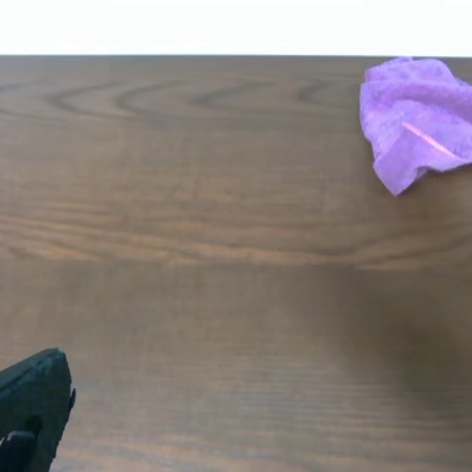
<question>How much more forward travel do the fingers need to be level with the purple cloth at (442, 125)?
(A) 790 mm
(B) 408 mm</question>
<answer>(B)</answer>
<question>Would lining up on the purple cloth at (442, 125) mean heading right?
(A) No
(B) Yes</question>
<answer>(B)</answer>
